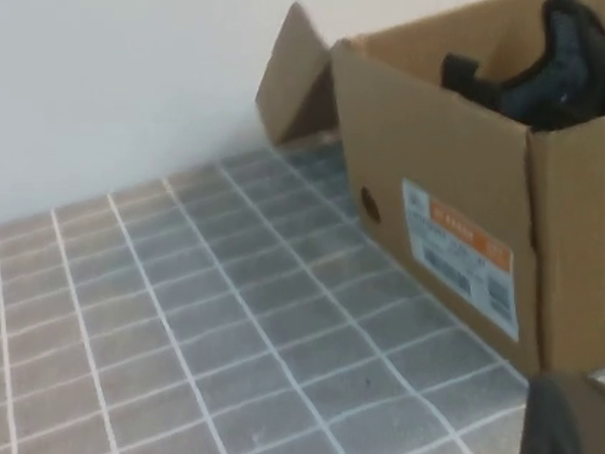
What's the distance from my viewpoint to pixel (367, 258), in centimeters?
55.4 cm
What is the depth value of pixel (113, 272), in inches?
23.6 in
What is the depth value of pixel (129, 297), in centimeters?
56.5 cm
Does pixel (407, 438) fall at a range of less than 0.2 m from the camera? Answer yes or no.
no
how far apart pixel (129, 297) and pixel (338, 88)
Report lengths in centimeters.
18.9 cm
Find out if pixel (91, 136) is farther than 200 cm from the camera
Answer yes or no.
no
